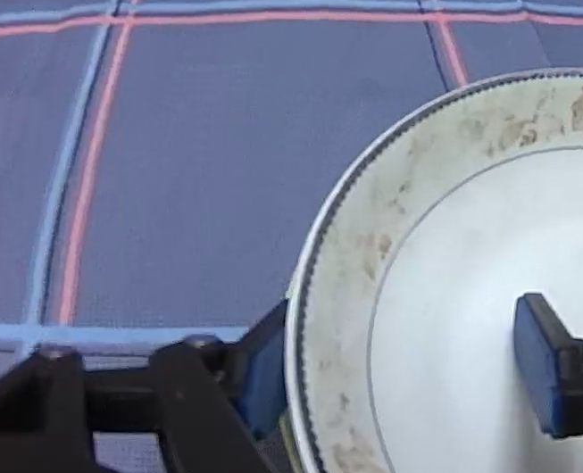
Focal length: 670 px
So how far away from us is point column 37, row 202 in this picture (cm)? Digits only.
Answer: 22.6
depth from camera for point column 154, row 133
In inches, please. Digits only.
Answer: 9.7
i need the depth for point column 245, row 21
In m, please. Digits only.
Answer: 0.291
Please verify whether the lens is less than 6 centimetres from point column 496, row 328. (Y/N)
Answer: N.
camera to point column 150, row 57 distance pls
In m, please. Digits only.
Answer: 0.275
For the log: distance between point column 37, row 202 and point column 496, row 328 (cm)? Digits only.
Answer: 16.0
